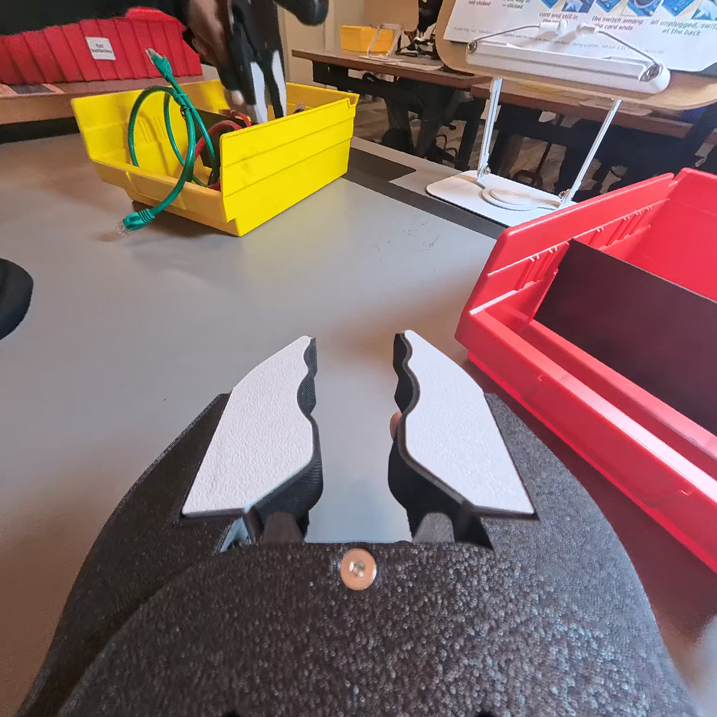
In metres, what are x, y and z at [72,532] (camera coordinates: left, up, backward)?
(0.147, -0.089, -0.154)

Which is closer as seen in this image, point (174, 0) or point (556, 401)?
point (556, 401)

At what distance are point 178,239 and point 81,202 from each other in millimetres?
175

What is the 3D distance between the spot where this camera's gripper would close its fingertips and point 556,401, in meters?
0.124

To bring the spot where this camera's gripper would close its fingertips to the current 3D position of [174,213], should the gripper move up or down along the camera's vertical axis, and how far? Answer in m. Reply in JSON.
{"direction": "up", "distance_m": 0.172}

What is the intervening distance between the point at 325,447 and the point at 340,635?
0.499 ft

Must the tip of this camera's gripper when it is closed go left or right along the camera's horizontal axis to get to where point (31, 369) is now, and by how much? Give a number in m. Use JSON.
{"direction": "left", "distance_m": 0.236}

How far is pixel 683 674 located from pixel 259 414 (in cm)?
21.7

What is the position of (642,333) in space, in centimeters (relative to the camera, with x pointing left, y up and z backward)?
(-20.3, 1.8, -21.5)

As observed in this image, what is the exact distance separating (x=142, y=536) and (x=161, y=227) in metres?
0.408

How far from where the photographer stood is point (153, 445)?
186 mm

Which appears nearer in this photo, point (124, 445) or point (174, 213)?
point (124, 445)

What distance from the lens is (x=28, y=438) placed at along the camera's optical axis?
185 millimetres

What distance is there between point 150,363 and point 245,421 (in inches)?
7.61

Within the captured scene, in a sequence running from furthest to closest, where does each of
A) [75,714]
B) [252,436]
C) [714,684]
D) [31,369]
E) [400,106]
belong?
[400,106]
[31,369]
[714,684]
[252,436]
[75,714]

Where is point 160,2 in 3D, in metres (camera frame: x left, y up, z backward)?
(0.222, 0.399, -0.337)

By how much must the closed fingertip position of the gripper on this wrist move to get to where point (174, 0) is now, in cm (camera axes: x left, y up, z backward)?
(20.5, 39.3, -19.3)

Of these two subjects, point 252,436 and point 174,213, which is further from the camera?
point 174,213

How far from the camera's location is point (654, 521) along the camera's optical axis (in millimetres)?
174

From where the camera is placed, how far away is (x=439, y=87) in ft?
4.873

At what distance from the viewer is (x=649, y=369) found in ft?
0.724

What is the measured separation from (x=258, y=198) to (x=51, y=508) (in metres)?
0.331

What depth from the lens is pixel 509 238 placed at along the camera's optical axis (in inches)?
6.88

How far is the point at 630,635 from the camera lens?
4.6cm

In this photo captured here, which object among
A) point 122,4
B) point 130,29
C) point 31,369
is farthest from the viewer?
point 130,29

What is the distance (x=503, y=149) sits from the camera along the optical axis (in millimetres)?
1678

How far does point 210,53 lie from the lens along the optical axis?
37.3cm
